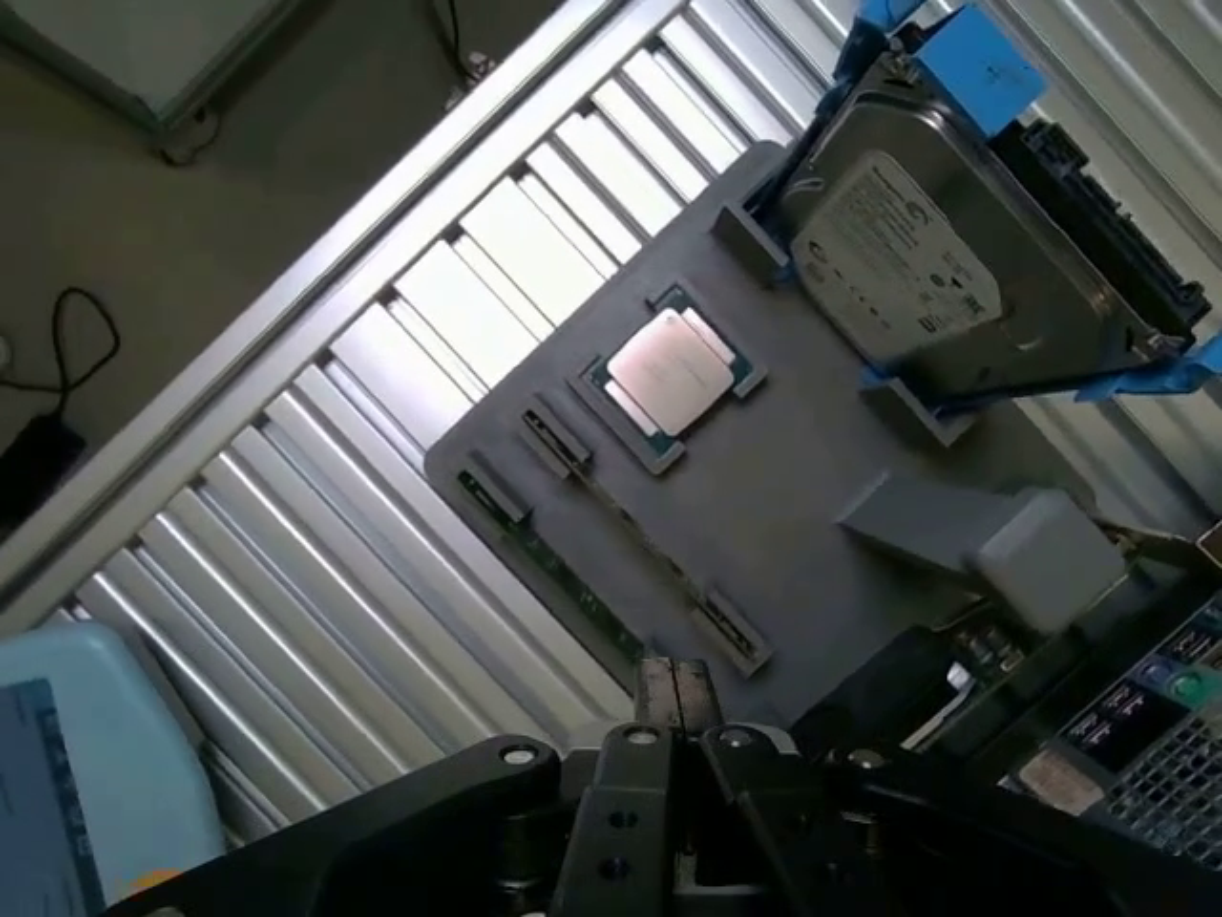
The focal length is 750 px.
Is the processor chip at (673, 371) wider than 2.5 cm in width?
Yes.
If the gripper picked up the processor chip, would it bring it closer to the camera or farther from the camera to place it at the hard drive?
closer
Going by the photo, to move the processor chip to where the hard drive is, would you go right or left?
right
